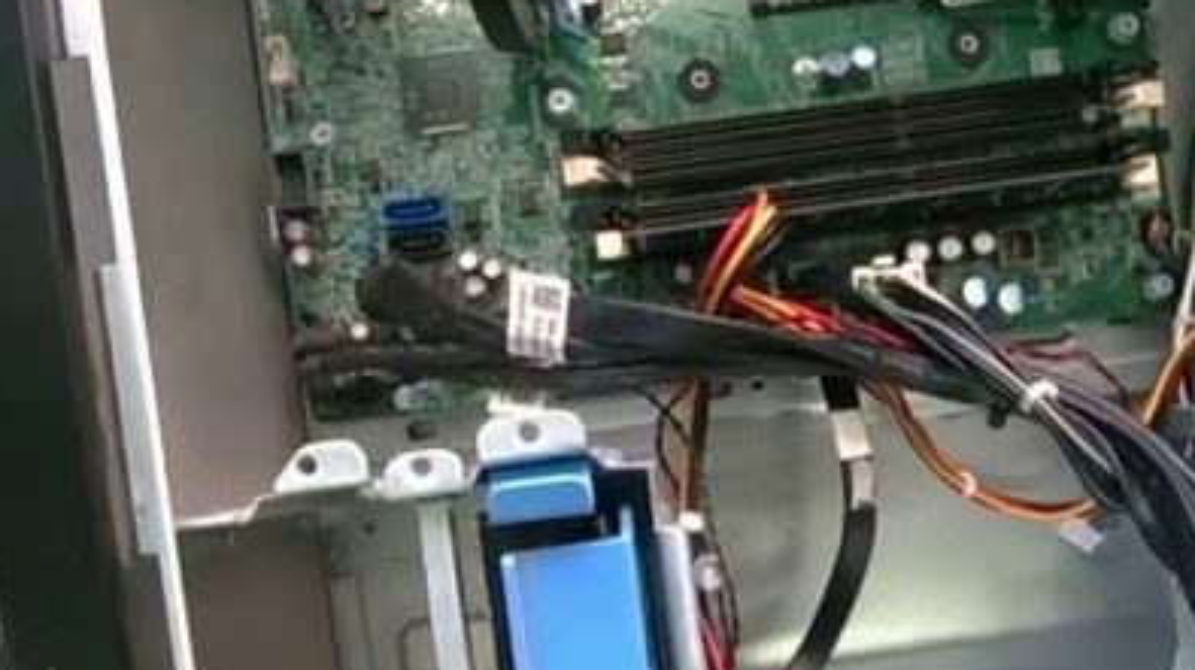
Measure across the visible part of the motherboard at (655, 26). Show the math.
Real size: about 24.5 cm
Edge pixels: (260, 32), (1145, 20)
Size in the image = sqrt((1145 - 260)^2 + (32 - 20)^2) = 885 px
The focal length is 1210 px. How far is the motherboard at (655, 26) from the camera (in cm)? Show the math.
Depth = focal length * real size / size in the image = 1210 * 24.5 / 885 = 33.5 cm
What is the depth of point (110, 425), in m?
0.181
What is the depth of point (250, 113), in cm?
32.5
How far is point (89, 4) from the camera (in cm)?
18.2
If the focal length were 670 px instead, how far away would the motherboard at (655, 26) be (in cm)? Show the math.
Depth = focal length * real size / size in the image = 670 * 24.5 / 885 = 18.5 cm
